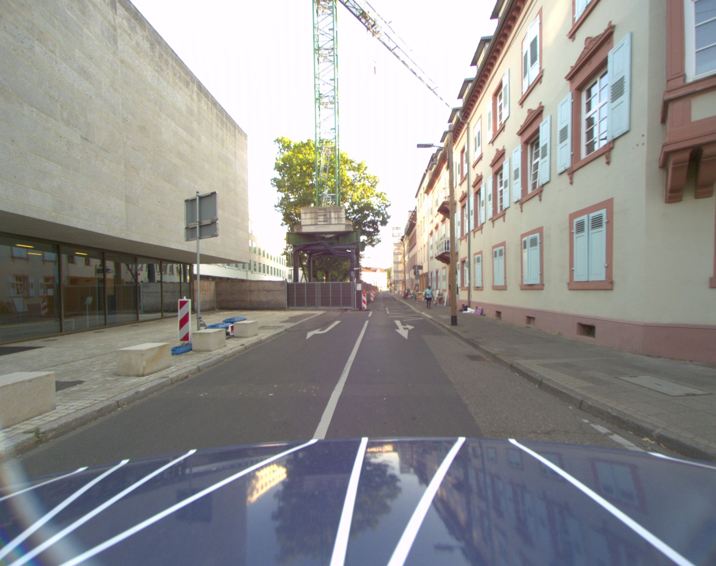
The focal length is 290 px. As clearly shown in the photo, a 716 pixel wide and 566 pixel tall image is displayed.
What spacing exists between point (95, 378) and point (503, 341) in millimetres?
9423

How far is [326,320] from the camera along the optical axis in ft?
48.6

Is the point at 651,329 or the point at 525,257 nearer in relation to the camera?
the point at 651,329

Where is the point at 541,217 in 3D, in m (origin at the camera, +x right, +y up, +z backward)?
(5.71, 2.02, -8.85)

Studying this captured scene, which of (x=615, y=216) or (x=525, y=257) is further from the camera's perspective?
(x=525, y=257)

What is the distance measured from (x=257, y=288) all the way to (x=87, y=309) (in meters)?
11.0

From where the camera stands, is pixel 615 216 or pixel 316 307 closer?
pixel 615 216

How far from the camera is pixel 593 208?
667 centimetres

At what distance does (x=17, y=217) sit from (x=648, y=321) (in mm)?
12618

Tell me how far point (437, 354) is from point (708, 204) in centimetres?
553

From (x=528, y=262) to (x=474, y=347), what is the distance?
4.00 m

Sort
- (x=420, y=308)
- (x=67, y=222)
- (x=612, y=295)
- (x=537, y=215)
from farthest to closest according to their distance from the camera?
(x=420, y=308) > (x=537, y=215) > (x=67, y=222) > (x=612, y=295)

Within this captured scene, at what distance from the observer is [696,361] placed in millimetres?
4731

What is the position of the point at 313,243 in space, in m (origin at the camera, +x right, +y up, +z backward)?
(-4.05, 3.58, -26.68)

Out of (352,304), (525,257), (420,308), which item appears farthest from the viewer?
(420,308)

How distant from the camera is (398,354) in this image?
23.4ft

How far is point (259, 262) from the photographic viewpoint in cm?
5377

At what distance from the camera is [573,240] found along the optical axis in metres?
7.31

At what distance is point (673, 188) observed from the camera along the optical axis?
4.77 m

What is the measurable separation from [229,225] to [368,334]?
9.62m

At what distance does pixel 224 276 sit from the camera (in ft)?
124

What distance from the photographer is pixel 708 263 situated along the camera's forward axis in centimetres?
473

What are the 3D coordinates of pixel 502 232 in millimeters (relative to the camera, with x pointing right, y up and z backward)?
(5968, 2084, -11782)
